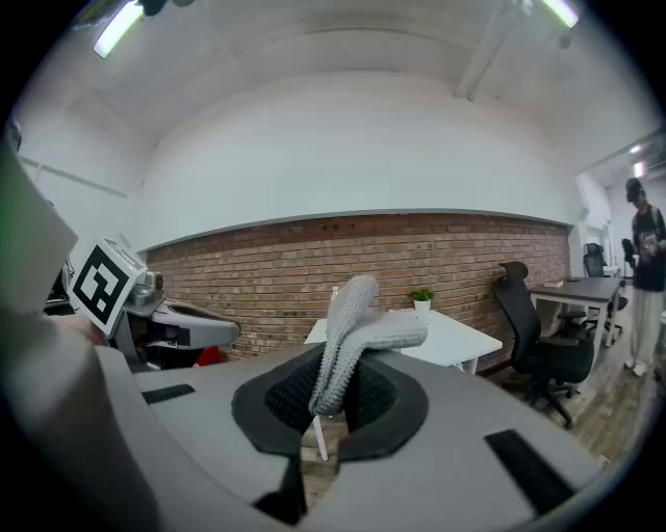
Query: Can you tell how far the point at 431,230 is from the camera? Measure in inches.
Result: Roughly 40.0 in.
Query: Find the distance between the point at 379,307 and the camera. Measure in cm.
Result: Depth: 102.2 cm.
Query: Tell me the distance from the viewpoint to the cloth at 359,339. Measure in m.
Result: Estimated at 0.083 m.
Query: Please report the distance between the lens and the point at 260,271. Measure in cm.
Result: That's 111.7 cm.
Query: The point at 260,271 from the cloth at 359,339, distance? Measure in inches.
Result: Just about 46.5 in.
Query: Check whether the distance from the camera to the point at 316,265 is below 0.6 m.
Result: no
